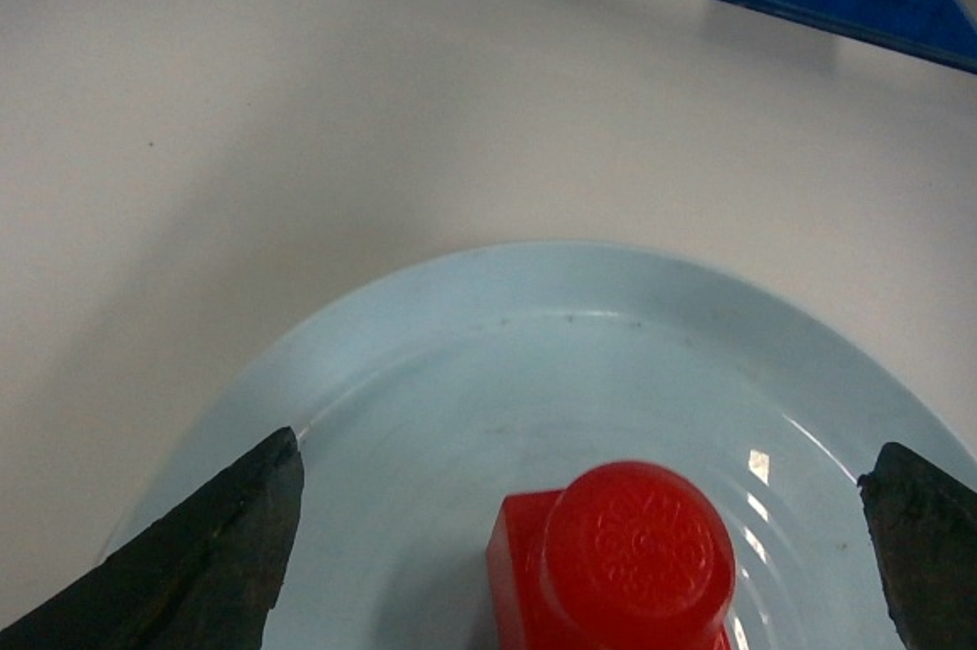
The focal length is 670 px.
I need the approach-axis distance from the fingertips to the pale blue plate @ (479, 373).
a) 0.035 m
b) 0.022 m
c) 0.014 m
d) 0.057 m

d) 0.057 m

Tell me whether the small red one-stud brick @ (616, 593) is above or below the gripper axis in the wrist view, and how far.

0.007 m down

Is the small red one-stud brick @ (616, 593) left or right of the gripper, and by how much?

0.004 m to the right

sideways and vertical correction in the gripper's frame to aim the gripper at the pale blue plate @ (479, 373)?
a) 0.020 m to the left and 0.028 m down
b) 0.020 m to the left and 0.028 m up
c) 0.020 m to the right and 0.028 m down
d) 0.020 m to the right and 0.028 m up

a) 0.020 m to the left and 0.028 m down

